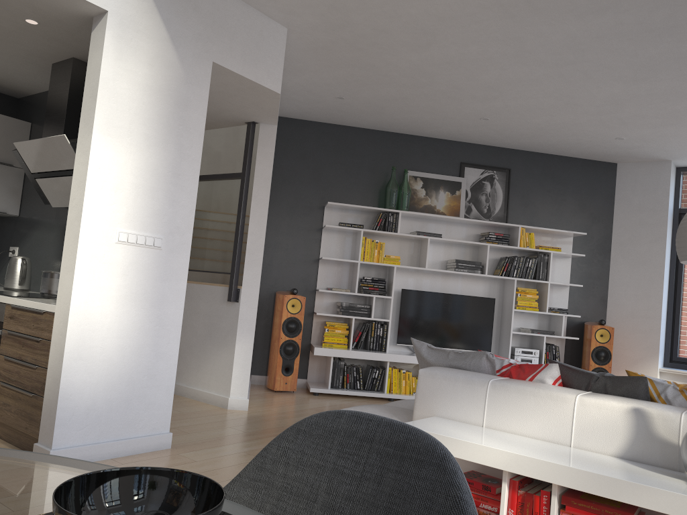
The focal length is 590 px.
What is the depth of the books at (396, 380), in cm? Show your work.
Endpoints: (396, 370), (395, 392)
Actual size ≈ 24.4 cm
Size in pixels = √((396 − 395)² + (392 − 370)²) = 22 px
Distance = focal length × actual size / size in pixels = 590 × 24.4 / 22 = 654.4 cm
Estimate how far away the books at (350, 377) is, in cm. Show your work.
Endpoints: (350, 365), (349, 389)
Actual size ≈ 26.0 cm
Size in pixels = √((350 − 349)² + (389 − 365)²) = 24 px
Distance = focal length × actual size / size in pixels = 590 × 26.0 / 24 = 639.2 cm
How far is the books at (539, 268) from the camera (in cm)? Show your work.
Endpoints: (541, 252), (538, 280)
Actual size ≈ 32.2 cm
Size in pixels = √((541 − 538)² + (280 − 252)²) = 28 px
Distance = focal length × actual size / size in pixels = 590 × 32.2 / 28 = 678.5 cm
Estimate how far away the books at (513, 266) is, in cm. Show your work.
Endpoints: (517, 256), (510, 277)
Actual size ≈ 25.4 cm
Size in pixels = √((517 − 510)² + (277 − 256)²) = 22 px
Distance = focal length × actual size / size in pixels = 590 × 25.4 / 22 = 681.2 cm
